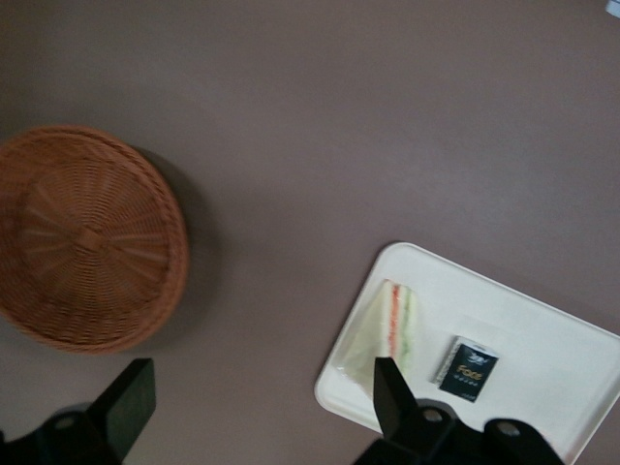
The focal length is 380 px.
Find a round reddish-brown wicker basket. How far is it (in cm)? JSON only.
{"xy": [87, 238], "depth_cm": 51.3}
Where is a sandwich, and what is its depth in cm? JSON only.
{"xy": [387, 330], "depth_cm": 51.3}
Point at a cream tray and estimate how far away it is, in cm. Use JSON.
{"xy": [552, 334], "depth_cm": 49.8}
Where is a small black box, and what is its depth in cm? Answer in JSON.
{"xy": [468, 367], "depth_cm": 47.9}
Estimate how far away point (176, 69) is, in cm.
47.8
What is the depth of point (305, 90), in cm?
47.3
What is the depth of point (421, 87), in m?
0.463
